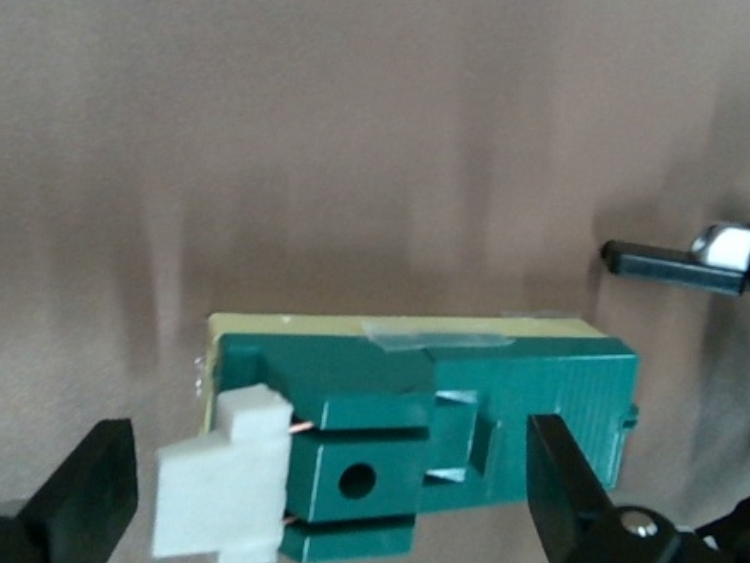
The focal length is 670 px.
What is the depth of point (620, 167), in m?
0.22
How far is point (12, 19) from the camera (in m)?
0.15
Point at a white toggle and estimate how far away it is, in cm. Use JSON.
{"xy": [222, 501], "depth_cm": 13.5}
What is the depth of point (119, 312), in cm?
17.1
